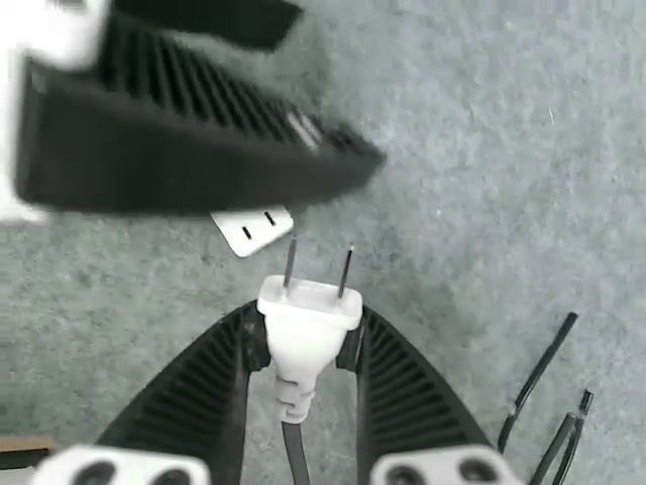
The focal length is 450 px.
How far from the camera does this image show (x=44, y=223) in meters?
0.19

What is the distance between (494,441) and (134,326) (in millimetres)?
213

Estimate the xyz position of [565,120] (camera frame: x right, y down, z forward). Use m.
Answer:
(0.133, -0.070, 0.260)

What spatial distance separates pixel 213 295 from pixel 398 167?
0.11 meters

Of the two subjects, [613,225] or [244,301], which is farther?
[613,225]

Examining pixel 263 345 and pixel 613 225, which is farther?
pixel 613 225

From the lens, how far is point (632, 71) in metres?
0.27

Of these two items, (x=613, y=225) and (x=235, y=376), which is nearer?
(x=235, y=376)

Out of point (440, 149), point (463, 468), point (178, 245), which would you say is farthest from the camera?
point (440, 149)

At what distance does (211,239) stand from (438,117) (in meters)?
0.13

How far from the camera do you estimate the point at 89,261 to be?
0.658 ft

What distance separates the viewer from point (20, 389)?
0.652 feet

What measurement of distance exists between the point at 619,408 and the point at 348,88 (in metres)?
0.27

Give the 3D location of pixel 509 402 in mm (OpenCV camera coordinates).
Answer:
(106, 95, 272)

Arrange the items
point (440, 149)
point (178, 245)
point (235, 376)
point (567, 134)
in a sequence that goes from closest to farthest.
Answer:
point (235, 376) → point (178, 245) → point (440, 149) → point (567, 134)

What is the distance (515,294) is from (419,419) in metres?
0.20

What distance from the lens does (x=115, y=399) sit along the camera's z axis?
21.0 cm

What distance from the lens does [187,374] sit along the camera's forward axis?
0.10 meters

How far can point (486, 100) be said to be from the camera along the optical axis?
24.4 centimetres

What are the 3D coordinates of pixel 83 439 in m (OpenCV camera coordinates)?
(-0.113, 0.089, 0.208)

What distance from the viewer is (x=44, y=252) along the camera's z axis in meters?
0.20

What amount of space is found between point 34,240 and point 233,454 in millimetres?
157

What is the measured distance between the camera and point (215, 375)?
0.10m
